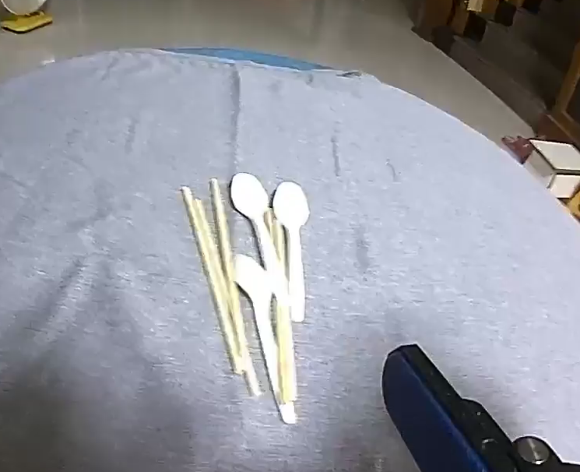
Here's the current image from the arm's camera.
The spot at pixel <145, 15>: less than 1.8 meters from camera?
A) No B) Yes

A) No

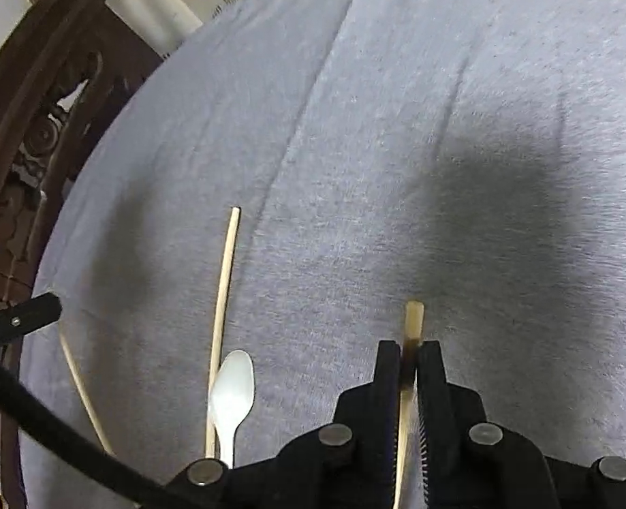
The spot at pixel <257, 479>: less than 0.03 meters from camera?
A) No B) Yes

A) No

